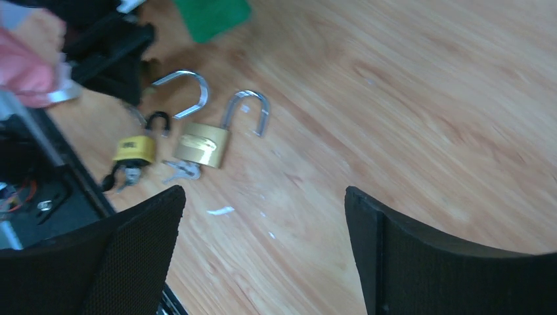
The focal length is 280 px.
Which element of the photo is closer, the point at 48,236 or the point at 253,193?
the point at 253,193

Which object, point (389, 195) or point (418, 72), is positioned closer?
point (389, 195)

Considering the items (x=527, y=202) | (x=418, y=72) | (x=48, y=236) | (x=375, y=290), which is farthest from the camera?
(x=48, y=236)

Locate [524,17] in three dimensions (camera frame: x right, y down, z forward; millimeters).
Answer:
(280, -156, 316)

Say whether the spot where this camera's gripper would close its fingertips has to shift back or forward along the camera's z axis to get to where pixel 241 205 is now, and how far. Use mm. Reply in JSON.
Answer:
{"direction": "forward", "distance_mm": 197}

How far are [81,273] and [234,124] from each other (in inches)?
12.24

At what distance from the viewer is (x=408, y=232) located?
0.276ft

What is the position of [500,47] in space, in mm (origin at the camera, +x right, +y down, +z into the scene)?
(253, -122, 315)

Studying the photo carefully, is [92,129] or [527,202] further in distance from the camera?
[92,129]

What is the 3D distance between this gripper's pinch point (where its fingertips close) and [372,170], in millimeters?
204

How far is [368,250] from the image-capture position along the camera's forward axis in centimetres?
10.9

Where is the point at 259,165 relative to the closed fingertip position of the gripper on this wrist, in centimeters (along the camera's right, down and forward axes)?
(-1.5, -0.7, 20.3)

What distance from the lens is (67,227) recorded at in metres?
0.396

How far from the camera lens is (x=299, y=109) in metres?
0.356

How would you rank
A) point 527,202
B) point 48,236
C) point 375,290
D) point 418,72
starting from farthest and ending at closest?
point 48,236 → point 418,72 → point 527,202 → point 375,290

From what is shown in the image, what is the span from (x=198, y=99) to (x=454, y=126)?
320 mm

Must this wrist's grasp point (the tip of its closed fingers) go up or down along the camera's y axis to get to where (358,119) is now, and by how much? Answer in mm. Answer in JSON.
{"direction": "up", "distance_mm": 63}

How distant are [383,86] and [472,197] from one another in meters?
0.154

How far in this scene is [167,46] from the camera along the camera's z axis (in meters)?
0.431

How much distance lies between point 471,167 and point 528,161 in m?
0.052

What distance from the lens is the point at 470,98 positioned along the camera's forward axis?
12.21 inches

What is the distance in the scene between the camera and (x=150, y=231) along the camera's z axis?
108mm

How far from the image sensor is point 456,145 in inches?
11.93

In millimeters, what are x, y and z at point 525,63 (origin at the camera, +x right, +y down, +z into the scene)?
(272, -100, 305)

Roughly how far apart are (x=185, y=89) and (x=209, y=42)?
0.078 m

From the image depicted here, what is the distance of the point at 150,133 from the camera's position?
0.401 meters
